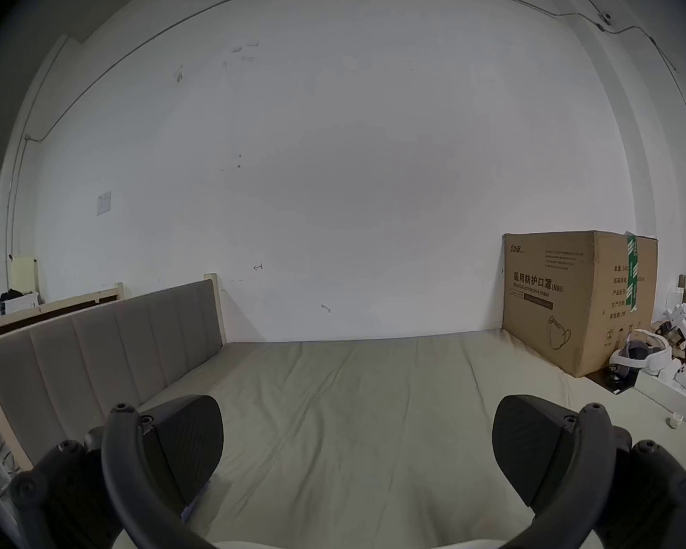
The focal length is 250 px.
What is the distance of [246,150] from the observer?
1157 millimetres

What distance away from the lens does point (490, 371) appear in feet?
2.346

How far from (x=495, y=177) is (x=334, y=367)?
1207 mm

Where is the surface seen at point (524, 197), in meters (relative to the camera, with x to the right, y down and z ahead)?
(0.975, -0.430, 1.055)

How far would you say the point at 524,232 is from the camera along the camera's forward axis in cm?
107.5

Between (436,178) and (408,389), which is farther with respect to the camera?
(436,178)

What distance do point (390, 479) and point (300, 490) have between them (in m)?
0.175

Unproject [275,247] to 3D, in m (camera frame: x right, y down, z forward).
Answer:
(-0.337, -0.135, 1.193)

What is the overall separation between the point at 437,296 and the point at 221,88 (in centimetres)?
175.9

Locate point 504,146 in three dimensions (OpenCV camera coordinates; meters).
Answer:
(0.860, -0.707, 1.035)

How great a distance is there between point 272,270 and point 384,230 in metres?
0.585

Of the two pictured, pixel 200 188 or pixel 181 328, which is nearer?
pixel 181 328

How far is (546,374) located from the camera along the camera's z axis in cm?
60.6

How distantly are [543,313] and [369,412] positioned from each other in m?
0.790

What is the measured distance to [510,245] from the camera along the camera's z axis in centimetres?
103.3

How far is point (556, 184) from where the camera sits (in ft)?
3.345

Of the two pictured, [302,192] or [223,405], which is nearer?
[223,405]

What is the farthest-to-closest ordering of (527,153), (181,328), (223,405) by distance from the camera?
(527,153), (181,328), (223,405)

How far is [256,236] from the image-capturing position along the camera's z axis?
1196 mm

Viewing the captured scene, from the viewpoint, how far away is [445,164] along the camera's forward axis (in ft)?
3.550

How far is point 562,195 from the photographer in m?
1.023

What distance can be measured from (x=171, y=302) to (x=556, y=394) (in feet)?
4.584

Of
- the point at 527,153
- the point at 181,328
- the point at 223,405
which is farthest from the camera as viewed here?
the point at 527,153
